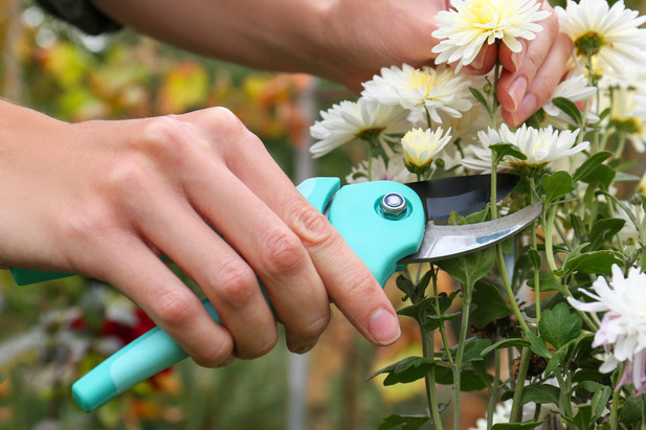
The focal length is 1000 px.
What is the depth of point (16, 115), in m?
0.389
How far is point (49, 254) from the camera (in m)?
0.364
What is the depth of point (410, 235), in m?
0.408
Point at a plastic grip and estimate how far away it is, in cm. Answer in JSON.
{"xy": [346, 219], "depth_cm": 41.0}
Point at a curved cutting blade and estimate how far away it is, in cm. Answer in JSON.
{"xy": [470, 235], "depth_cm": 40.7}
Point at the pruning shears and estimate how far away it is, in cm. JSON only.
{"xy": [363, 228], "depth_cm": 40.9}
